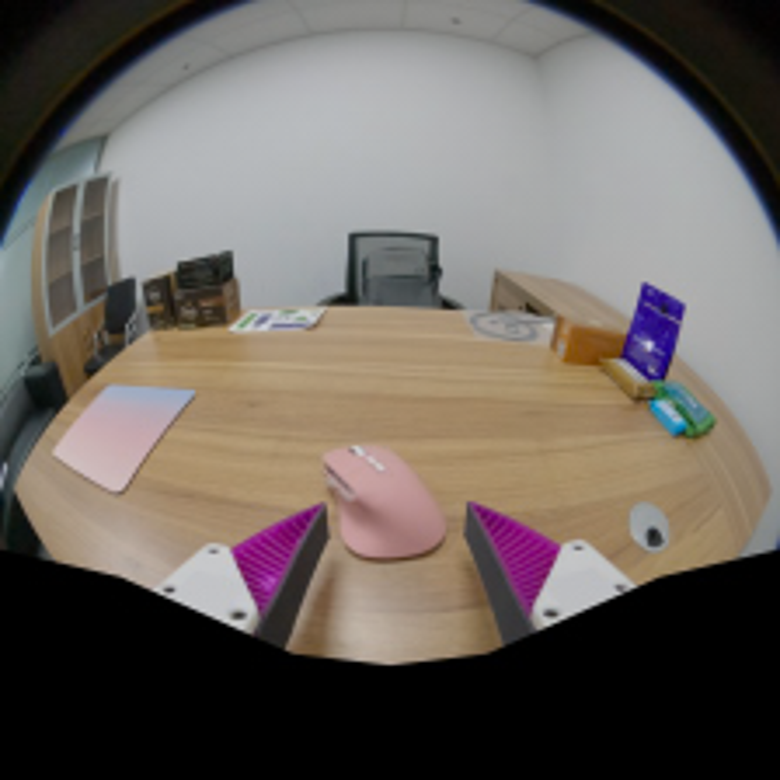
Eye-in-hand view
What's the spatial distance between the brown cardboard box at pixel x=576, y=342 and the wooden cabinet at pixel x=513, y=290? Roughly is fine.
Approximately 76 centimetres.

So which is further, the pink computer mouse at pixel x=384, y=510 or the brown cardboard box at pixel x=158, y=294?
The brown cardboard box.

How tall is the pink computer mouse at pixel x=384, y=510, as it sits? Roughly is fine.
Approximately 4 centimetres.

